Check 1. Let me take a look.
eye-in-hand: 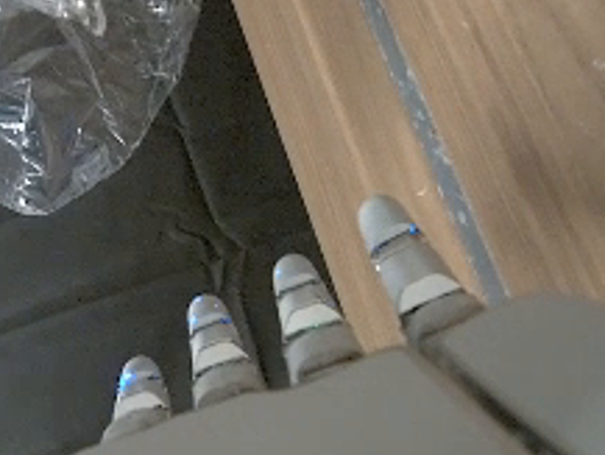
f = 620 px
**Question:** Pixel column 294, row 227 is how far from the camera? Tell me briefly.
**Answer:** It's roughly 57.5 cm from the lens.

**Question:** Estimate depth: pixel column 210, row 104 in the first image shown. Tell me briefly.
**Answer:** About 58.5 cm.

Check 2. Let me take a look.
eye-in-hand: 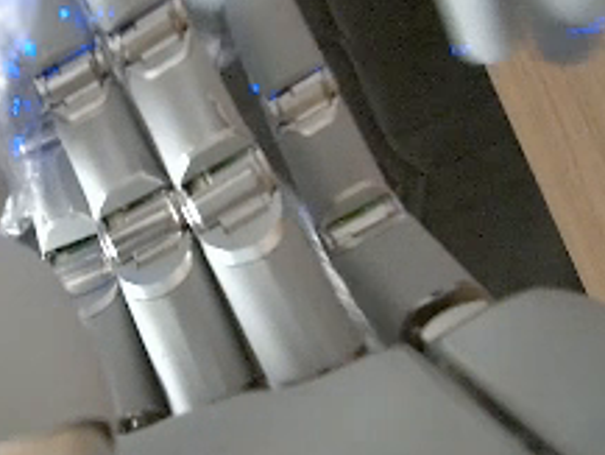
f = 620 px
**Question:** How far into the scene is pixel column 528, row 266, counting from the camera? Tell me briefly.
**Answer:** 53.5 cm.

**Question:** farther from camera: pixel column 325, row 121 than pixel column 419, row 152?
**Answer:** Nope.

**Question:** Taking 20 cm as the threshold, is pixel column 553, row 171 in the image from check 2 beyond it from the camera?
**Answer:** Yep.

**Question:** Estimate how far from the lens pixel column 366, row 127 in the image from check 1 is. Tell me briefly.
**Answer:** Somewhere near 34.4 cm.

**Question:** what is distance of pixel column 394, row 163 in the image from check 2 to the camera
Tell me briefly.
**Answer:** About 54.6 cm.

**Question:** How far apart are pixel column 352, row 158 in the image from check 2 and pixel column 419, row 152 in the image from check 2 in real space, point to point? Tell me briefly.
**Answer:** That's roughly 42.2 cm.

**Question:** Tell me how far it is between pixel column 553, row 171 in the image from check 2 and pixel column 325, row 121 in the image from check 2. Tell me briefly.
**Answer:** Somewhere around 37.0 cm.

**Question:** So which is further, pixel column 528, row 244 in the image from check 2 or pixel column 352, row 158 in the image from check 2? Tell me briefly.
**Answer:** That's pixel column 528, row 244 in the image from check 2.

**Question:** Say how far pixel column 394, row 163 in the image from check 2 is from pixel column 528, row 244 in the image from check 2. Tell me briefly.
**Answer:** ~11.1 cm

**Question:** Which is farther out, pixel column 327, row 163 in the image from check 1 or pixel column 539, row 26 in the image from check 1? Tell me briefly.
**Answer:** Pixel column 327, row 163 in the image from check 1 is farther.

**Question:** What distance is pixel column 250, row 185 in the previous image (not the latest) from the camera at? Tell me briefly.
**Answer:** Its depth is about 57.5 cm.

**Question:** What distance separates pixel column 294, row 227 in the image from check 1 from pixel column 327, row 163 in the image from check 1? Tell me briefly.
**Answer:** That's roughly 14.7 cm.

